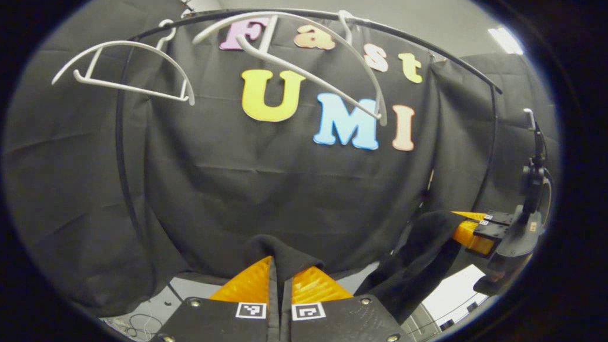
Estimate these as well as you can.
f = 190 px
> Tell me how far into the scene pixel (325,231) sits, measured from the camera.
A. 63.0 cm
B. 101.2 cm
B.
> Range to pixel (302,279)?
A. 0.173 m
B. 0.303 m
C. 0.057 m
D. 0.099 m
D.
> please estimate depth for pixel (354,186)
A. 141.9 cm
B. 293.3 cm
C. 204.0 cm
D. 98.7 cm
D.
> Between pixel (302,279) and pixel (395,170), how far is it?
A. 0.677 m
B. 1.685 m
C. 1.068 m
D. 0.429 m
C.
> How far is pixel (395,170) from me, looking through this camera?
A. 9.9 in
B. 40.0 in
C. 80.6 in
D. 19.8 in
B.
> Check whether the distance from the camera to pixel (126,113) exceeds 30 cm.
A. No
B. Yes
B.
